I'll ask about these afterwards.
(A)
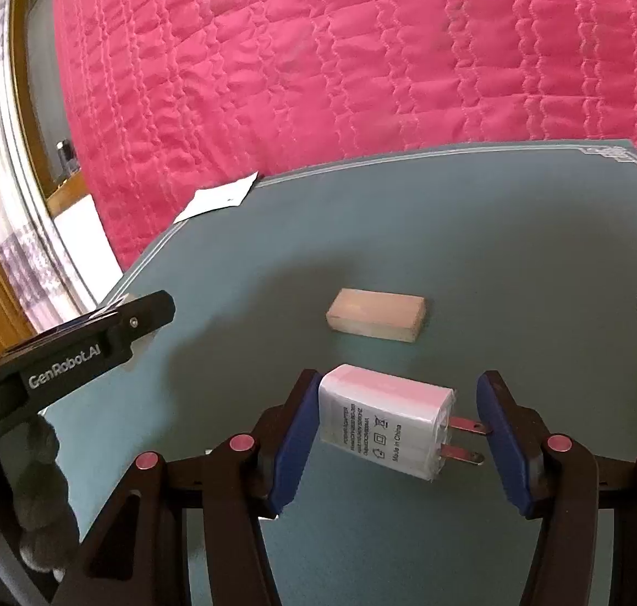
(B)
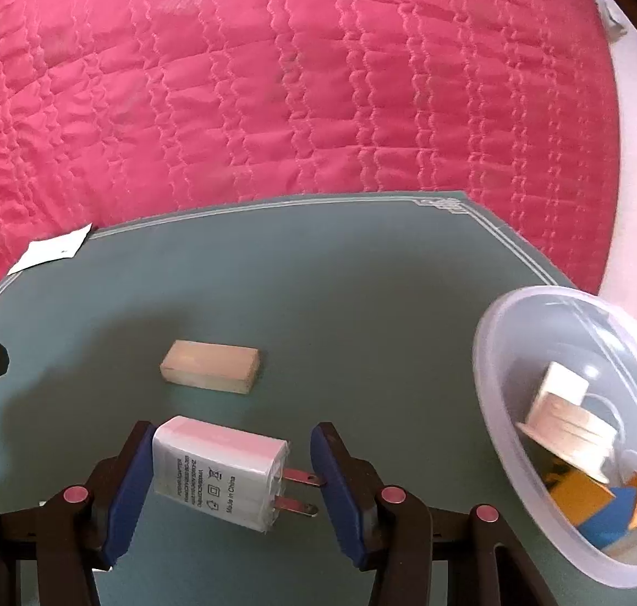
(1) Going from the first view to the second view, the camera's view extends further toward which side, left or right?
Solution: right
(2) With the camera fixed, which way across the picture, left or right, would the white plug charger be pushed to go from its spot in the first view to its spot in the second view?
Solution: left
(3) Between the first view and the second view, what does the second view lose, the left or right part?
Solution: left
